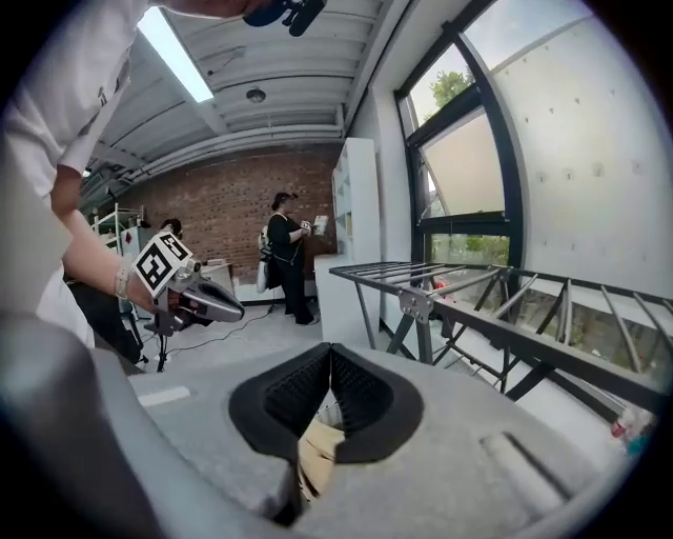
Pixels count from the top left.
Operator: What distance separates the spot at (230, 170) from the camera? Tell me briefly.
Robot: Its depth is about 2.19 m.
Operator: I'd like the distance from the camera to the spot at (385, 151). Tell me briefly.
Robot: 1.28 m from the camera.
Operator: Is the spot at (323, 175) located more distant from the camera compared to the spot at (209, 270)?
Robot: yes
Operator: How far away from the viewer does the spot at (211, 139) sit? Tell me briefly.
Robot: It's 1.66 m away.
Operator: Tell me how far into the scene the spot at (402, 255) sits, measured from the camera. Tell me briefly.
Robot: It's about 1.47 m away.
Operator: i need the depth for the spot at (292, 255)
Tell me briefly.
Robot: About 1.73 m.
